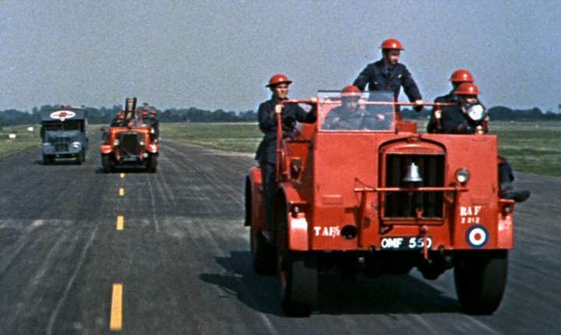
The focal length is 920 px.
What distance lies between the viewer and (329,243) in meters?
8.59

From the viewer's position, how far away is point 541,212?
2048 centimetres

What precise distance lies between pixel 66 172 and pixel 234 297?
89.8 feet

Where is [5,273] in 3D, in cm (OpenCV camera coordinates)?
(-351, 136, 1175)

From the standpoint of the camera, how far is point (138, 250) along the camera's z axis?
14016 mm

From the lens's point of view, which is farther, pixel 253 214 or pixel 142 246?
pixel 142 246

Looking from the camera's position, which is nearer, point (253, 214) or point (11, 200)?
point (253, 214)

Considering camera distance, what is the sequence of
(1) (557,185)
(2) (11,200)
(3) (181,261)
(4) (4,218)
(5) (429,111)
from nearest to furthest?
1. (5) (429,111)
2. (3) (181,261)
3. (4) (4,218)
4. (2) (11,200)
5. (1) (557,185)

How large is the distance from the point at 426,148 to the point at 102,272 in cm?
512

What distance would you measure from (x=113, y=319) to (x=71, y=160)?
1609 inches

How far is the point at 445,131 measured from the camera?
32.3 ft

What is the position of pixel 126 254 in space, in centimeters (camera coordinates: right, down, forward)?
(-227, 128, 1355)

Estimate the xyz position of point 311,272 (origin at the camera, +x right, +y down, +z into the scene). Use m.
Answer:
(0.30, 1.01, 8.84)

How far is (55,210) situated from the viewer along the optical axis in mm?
20453

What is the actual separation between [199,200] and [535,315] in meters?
14.8

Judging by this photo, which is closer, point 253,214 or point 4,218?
point 253,214

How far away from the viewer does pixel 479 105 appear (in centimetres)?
928

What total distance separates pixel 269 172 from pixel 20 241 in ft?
20.3

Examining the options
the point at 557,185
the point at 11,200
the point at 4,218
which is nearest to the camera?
the point at 4,218

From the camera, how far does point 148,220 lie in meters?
18.4

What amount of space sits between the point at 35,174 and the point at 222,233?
20.2 metres

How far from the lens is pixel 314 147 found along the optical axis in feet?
28.4

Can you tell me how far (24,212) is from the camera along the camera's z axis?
20.2m
